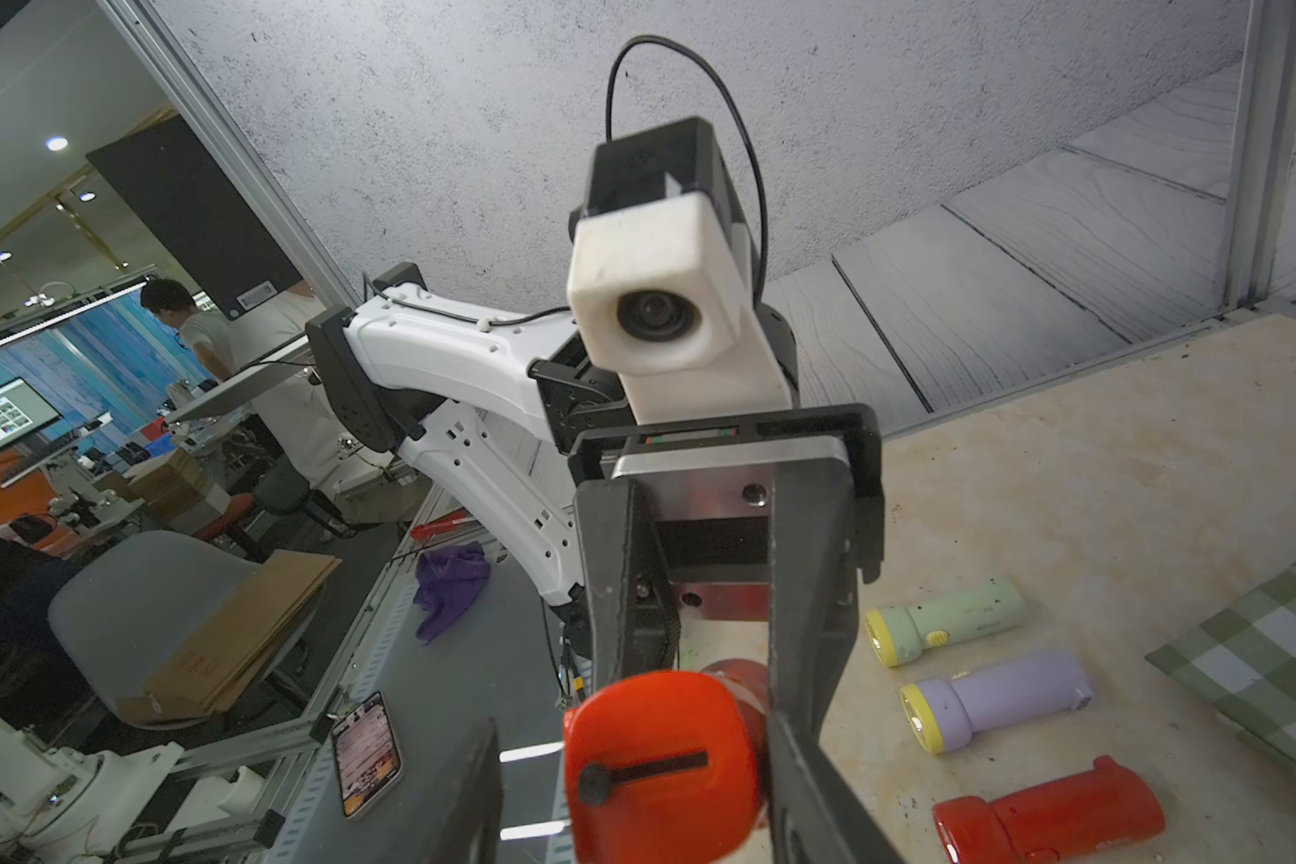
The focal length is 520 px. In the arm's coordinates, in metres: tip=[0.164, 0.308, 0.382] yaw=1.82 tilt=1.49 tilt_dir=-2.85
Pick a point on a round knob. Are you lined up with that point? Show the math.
Round knob: pixel (597, 784)
Spot straight below the gripper: (639, 726)
Offset right in the picture ≈ -0.009 m
Offset up in the picture ≈ -0.006 m
Picture right, in the arm's axes = (cos(yaw), sin(yaw)) = (cos(1.82), sin(1.82)) = (-0.247, 0.969)
Picture up, in the arm's axes = (-sin(yaw), cos(yaw)) = (-0.969, -0.247)
Move = offset right × picture right + offset up × picture up = -0.009 × (-0.247, 0.969) + (-0.006) × (-0.969, -0.247) = (0.008, -0.007) m
Target = tip + move = (0.164, 0.308) + (0.008, -0.007) = (0.172, 0.301) m
Length of the move = √(0.008² + (-0.007)²) = 0.011 m
Lined up (within 0.02 m)? 0.011 < 0.02, so yes
